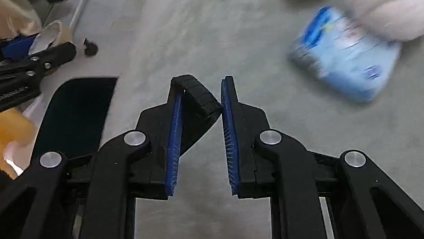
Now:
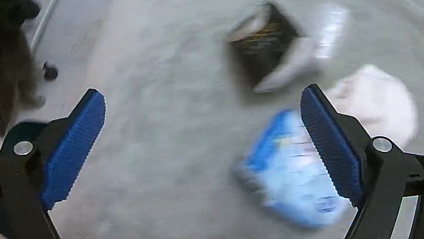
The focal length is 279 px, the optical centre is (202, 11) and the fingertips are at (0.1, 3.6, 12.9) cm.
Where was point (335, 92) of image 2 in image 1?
out of view
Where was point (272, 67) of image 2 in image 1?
out of view
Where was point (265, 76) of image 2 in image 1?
out of view
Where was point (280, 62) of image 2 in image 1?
out of view
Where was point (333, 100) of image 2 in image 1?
out of view
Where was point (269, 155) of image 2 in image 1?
[317, 38]
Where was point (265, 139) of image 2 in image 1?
[313, 28]
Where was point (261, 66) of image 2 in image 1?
out of view
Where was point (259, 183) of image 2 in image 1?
[313, 56]
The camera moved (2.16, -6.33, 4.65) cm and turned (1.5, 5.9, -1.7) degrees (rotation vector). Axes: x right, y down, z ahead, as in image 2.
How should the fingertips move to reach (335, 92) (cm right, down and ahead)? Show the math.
In image 1: out of view, so can't triangulate
Depth ≈ 16.5 cm
Right of the camera ≈ 8.8 cm
Down from the camera ≈ 5.3 cm
From the fingertips = (right, down, depth) − fingertips = (8.8, 5.3, 16.5) − (0.1, 3.6, 12.9) = (8.7, 1.7, 3.6) cm
Between the fingers? no
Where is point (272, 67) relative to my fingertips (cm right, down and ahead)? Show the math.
In image 1: out of view, so can't triangulate
Depth ≈ 18.2 cm
Right of the camera ≈ 4.7 cm
Down from the camera ≈ 3.8 cm
From the fingertips = (right, down, depth) − fingertips = (4.7, 3.8, 18.2) − (0.1, 3.6, 12.9) = (4.6, 0.2, 5.3) cm
Between the fingers? no
